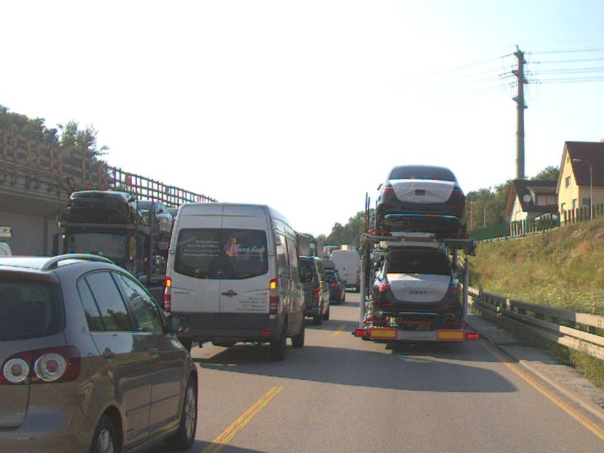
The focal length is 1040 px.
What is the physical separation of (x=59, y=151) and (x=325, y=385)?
36039 mm

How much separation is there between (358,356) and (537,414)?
904cm

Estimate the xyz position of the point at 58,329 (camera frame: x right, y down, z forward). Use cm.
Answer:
(-138, 56, 609)

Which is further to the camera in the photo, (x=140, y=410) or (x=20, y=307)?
(x=140, y=410)

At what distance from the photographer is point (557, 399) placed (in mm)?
12731

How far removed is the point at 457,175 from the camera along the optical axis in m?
20.4

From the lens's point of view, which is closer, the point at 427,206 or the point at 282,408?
the point at 282,408

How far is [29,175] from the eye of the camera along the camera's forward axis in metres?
44.6

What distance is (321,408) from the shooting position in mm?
12170

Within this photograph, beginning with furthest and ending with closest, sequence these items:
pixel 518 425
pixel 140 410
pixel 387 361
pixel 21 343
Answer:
pixel 387 361, pixel 518 425, pixel 140 410, pixel 21 343

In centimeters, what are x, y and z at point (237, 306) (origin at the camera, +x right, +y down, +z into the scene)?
(-105, 126, 1727)

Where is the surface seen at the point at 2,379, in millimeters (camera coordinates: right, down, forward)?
(-1518, 748, 5476)

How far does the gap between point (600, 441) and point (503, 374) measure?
6896 mm

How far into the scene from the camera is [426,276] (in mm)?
20633

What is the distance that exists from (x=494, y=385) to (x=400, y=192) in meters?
6.60

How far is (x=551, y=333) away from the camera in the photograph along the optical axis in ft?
62.0

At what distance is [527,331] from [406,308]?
662 centimetres

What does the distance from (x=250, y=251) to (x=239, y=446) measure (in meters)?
7.99

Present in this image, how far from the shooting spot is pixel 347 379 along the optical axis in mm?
15395

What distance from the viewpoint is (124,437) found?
6925 millimetres

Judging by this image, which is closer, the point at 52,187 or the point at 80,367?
the point at 80,367

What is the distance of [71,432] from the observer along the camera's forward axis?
19.1 feet

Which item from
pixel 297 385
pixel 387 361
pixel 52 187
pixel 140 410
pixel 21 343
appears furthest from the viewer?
pixel 52 187
